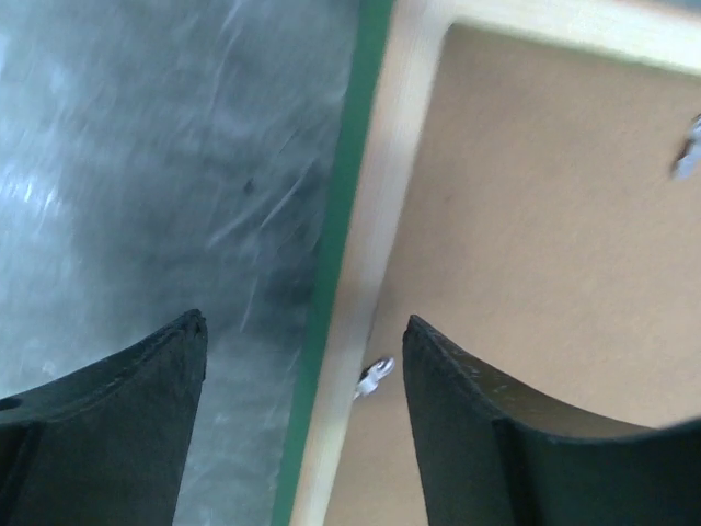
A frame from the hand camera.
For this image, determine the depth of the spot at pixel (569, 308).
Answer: The camera is 19.7 centimeters from the spot at pixel (569, 308).
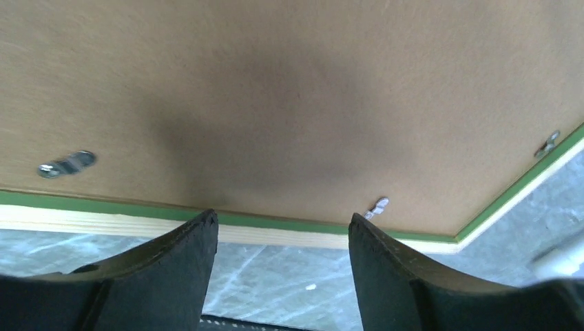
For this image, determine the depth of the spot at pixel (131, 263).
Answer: The camera is 7.3 centimeters from the spot at pixel (131, 263).
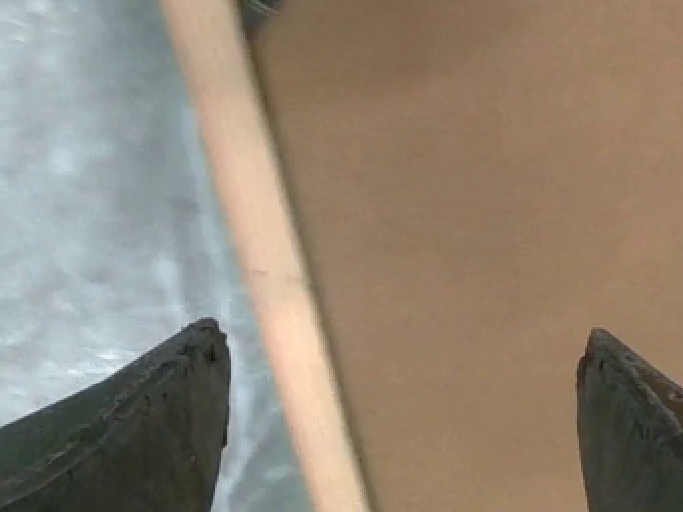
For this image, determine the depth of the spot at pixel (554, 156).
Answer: The camera is 22.9 centimeters from the spot at pixel (554, 156).
